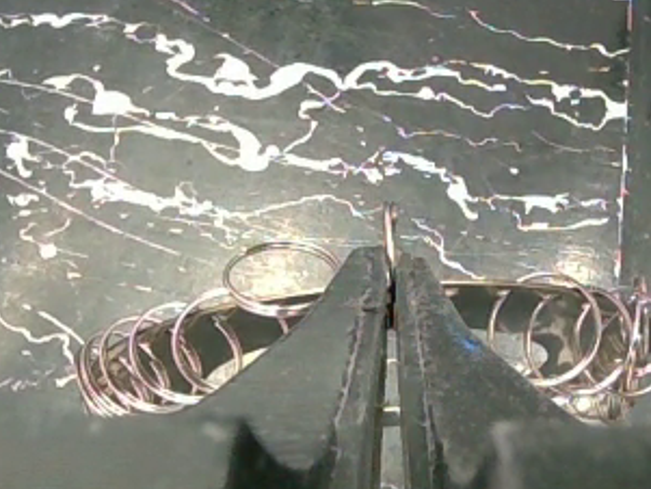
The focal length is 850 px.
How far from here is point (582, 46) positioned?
431mm

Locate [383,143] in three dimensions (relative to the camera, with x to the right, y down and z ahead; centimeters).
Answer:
(2.9, -4.9, 41.1)

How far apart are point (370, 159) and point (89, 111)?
140mm

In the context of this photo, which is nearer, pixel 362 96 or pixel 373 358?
pixel 373 358

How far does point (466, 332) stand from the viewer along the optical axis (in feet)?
0.34

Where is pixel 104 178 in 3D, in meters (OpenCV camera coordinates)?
(-0.103, -0.032, 0.408)

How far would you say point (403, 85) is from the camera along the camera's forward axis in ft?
1.39

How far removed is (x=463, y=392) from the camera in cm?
8.5

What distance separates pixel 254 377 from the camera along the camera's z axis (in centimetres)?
9.1

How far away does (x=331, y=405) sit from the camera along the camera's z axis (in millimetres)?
83

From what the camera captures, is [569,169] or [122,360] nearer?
[122,360]

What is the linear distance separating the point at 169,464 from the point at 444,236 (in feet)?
1.17

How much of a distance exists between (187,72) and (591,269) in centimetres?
22.0

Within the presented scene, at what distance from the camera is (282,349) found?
0.10m

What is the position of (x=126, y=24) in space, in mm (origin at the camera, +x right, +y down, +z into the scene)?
(-103, -114, 442)

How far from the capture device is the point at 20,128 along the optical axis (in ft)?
1.37

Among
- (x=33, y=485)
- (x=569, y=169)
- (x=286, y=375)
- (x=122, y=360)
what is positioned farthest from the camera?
(x=569, y=169)

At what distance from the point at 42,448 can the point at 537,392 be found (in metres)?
0.06

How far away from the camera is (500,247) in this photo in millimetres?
389

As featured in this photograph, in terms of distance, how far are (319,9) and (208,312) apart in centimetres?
17.3

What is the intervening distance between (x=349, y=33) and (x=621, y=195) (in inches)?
6.36

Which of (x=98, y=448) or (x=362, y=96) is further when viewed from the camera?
(x=362, y=96)

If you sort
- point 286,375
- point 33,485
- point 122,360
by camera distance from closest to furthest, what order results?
point 33,485
point 286,375
point 122,360
